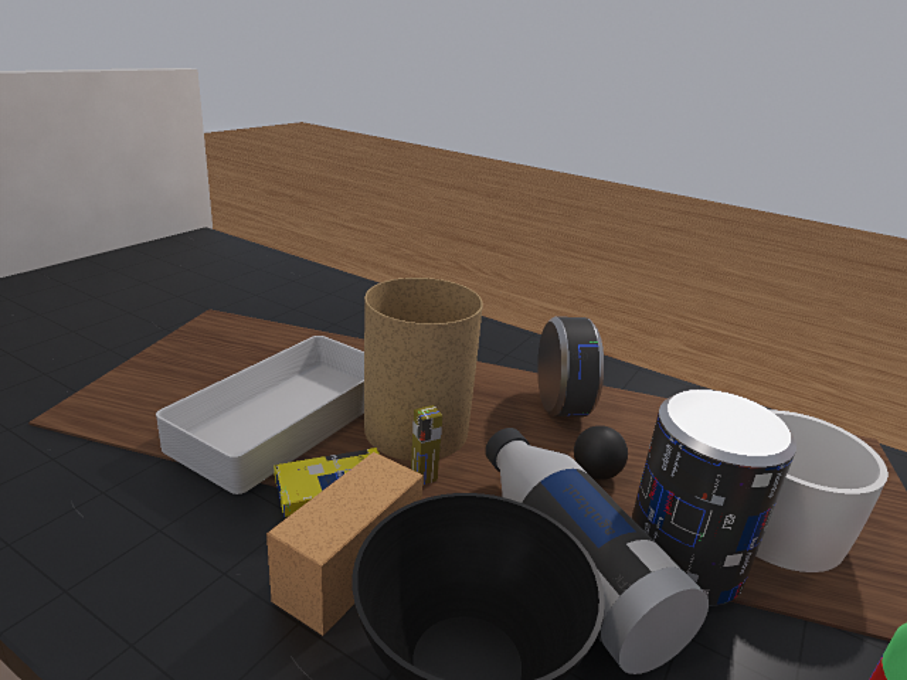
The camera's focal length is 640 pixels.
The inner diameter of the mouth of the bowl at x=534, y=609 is 11.5 cm.
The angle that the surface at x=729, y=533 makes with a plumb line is 0 degrees.
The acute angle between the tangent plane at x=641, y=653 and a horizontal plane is 90 degrees.
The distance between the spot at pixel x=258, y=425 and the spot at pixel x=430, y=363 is 16.0 cm.
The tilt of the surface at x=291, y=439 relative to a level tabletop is 90 degrees.
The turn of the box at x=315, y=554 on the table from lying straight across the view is 58 degrees.
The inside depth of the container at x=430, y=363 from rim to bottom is 10.8 cm.
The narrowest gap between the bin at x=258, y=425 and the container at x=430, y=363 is 0.6 cm.
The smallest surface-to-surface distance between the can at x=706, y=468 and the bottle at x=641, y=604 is 0.4 cm.
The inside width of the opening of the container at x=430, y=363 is 8.4 cm.
